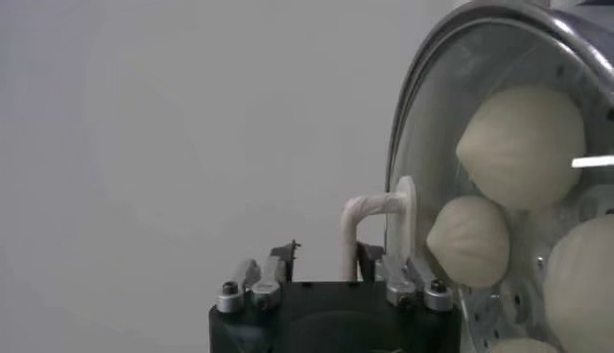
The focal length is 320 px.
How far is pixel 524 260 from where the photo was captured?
0.729ft

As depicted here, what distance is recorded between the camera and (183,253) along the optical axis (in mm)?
552

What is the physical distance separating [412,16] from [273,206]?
41.6cm

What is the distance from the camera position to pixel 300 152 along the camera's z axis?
55.1cm

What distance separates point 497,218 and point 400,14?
453 millimetres

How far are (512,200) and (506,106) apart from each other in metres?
0.060

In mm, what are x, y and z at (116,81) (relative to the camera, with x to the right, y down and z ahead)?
(-348, -175, 566)

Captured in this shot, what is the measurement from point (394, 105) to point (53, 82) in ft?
2.021

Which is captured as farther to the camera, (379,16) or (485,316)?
(379,16)

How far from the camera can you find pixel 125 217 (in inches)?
21.98

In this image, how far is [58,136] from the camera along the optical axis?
56.4 centimetres

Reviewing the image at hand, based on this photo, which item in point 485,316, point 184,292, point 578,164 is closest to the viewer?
point 578,164

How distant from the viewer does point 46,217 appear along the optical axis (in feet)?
1.839

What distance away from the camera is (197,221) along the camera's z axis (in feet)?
1.816

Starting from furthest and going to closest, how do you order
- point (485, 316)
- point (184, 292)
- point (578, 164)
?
point (184, 292), point (485, 316), point (578, 164)

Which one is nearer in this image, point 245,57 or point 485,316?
point 485,316

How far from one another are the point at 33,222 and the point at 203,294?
337 mm

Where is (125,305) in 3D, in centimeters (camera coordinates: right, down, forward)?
(-32.4, 22.5, 55.2)

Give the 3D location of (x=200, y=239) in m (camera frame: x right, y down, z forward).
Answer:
(-0.188, 0.107, 0.551)

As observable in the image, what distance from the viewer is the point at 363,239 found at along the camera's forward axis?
1.789ft

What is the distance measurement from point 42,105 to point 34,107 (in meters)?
0.016

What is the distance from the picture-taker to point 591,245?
130mm

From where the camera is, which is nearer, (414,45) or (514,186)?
(514,186)
